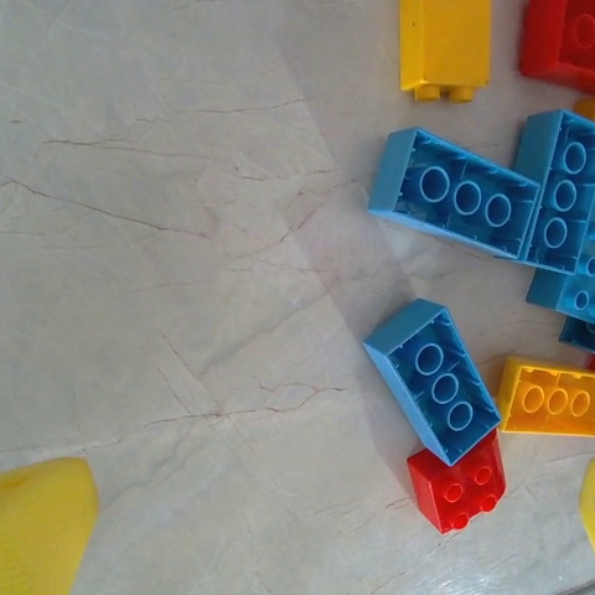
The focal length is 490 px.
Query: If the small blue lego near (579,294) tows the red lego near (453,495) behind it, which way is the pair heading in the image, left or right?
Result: Right.
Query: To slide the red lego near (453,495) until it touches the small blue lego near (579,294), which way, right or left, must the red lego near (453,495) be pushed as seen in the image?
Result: Right.
